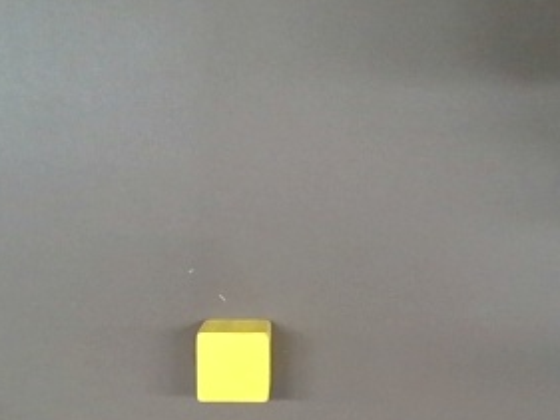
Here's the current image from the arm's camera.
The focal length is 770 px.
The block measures 53 mm across.
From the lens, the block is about 529 mm away.
